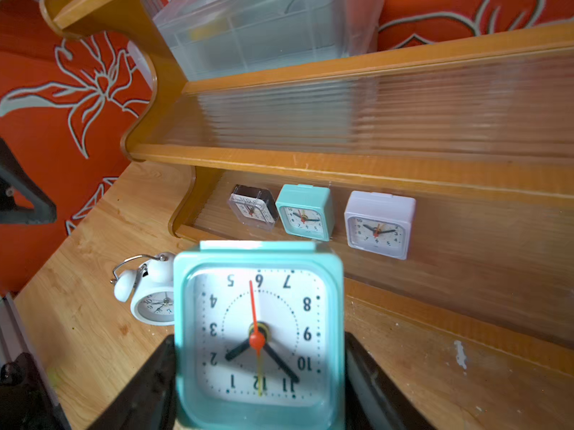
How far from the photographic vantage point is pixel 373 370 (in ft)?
0.25

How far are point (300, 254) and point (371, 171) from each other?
0.387 feet

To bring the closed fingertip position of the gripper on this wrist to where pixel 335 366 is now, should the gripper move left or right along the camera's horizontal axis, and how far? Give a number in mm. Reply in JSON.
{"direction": "right", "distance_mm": 25}

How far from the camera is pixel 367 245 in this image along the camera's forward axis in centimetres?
28.5

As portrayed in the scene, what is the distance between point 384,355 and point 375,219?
0.13 m

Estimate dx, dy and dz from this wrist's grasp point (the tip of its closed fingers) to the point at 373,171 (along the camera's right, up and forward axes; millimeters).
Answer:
(69, 77, 78)

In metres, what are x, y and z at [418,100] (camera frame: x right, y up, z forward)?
(0.105, 0.087, 0.208)

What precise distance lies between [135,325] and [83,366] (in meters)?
0.10

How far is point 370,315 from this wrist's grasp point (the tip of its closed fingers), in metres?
0.21

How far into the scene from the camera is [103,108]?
0.57 m

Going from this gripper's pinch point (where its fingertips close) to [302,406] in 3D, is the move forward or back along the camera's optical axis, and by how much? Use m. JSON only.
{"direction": "back", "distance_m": 0.018}

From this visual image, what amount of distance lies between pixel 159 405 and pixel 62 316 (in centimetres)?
50.8

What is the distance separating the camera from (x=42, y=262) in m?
0.53

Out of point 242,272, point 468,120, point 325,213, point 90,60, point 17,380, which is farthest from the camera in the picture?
point 90,60

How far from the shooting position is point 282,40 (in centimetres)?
31.7

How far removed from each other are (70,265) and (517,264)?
2.360 ft

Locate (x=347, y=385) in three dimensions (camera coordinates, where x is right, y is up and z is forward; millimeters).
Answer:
(20, -55, 88)

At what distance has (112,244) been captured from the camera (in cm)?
46.2

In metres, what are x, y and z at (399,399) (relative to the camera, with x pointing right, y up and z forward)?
(0.029, -0.045, 0.068)

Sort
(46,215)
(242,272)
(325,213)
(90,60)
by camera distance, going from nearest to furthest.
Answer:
1. (242,272)
2. (46,215)
3. (325,213)
4. (90,60)

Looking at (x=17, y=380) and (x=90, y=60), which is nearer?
(x=17, y=380)

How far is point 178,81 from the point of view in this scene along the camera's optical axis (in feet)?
1.14

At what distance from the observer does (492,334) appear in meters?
0.22

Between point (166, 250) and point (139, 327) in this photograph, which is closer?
point (139, 327)

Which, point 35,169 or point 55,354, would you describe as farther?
point 35,169

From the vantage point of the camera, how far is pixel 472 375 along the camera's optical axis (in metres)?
0.23

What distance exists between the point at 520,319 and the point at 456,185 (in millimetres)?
175
